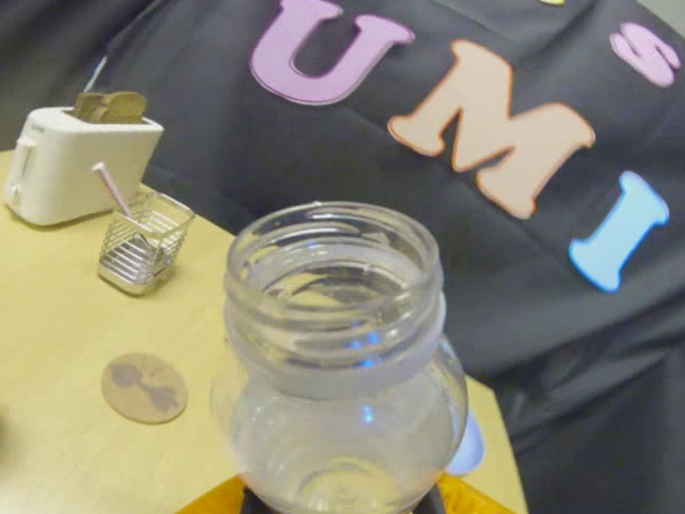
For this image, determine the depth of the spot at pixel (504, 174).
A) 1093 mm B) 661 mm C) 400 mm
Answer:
B)
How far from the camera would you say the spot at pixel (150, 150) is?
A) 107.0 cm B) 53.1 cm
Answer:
B)
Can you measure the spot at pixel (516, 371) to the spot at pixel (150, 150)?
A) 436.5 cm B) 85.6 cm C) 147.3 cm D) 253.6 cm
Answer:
B)
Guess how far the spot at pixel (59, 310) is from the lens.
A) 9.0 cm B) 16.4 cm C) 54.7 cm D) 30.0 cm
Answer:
D)
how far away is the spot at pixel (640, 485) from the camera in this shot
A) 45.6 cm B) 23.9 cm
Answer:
A)
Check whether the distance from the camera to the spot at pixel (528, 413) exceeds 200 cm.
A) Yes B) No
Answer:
B)
